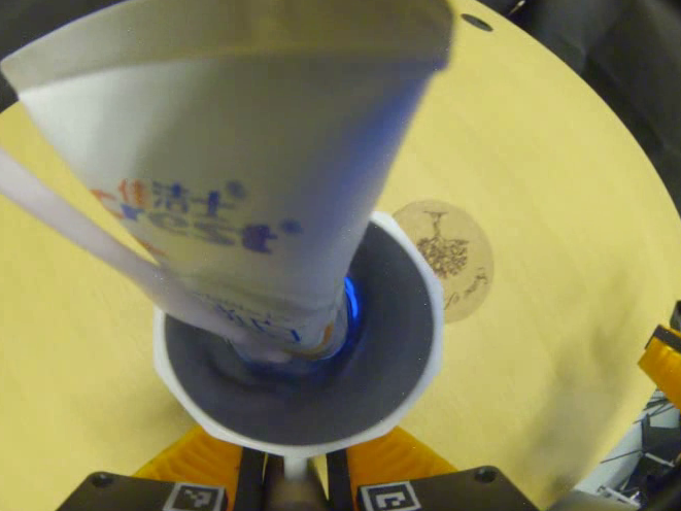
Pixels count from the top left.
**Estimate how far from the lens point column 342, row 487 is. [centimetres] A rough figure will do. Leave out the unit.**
7

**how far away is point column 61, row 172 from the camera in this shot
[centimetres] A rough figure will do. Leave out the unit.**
20

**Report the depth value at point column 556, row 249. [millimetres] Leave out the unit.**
234

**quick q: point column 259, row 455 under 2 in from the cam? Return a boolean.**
False

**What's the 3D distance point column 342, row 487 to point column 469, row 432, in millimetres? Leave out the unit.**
176

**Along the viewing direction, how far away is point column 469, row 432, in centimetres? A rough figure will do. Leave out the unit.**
20

